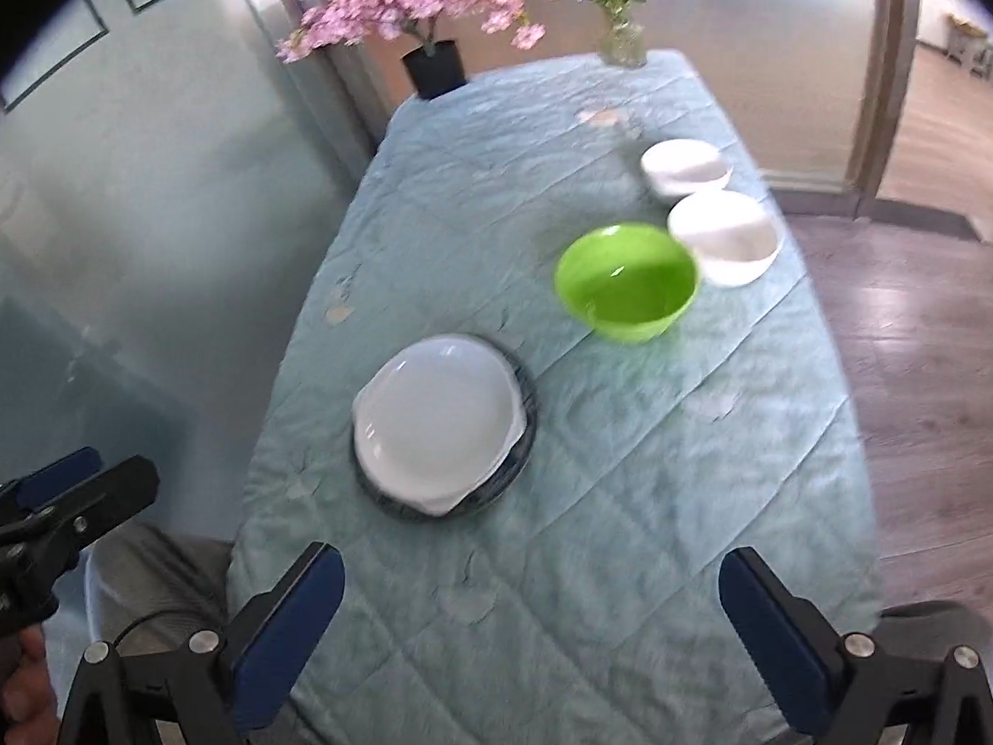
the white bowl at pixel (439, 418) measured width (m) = 0.148
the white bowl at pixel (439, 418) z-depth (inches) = 14.7
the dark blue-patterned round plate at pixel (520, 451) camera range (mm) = 339
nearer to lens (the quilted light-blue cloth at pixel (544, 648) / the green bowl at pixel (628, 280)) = quilted light-blue cloth
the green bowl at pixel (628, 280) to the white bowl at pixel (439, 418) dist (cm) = 21.4
